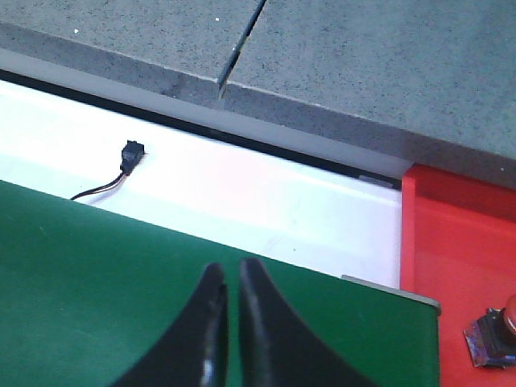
Which way does the small black connector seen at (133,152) have to go in the picture to reach the red tray seen at (459,219)? Up or down? down
Should the red tray seen at (459,219) be moved right in order to line up with the stationary gripper? (yes/no) no
Right or left — which way should the gripper go to line up with the small black connector? left
